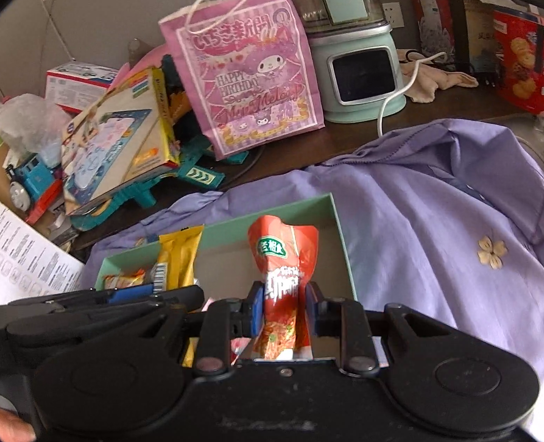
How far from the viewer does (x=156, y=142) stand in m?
0.42

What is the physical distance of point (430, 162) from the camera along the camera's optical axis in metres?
0.32

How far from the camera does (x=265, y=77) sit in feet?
1.17

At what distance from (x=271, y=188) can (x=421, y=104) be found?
344mm

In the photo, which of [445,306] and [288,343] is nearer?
[288,343]

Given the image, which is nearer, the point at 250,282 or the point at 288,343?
the point at 288,343

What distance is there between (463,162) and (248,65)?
0.34 metres

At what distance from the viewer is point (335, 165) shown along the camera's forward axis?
0.40 m

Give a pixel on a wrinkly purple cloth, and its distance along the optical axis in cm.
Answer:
[432, 211], 27.5 cm

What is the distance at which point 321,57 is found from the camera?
1.184 ft

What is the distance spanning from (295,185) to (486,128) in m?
0.30

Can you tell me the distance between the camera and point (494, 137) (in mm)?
249

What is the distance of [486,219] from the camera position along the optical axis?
233 millimetres

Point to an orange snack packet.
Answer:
(283,259)

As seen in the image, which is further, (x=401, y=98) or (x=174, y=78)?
(x=174, y=78)

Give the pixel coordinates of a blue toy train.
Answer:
(27, 183)

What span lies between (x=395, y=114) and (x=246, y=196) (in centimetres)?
31.6

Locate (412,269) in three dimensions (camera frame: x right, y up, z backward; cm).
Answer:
(14.8, -5.1, -24.2)

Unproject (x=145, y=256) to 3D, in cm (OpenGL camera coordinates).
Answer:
(-19.3, -5.3, -36.0)

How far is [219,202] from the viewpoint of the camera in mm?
417
